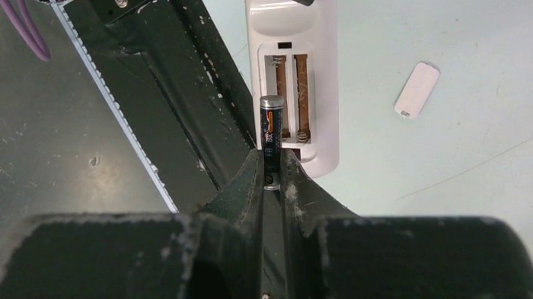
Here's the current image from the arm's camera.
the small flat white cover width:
2.9 cm
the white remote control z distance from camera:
15.5 cm
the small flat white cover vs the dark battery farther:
the small flat white cover
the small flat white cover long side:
6.3 cm
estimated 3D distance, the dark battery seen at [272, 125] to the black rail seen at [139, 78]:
30.2 cm
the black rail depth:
38.5 cm
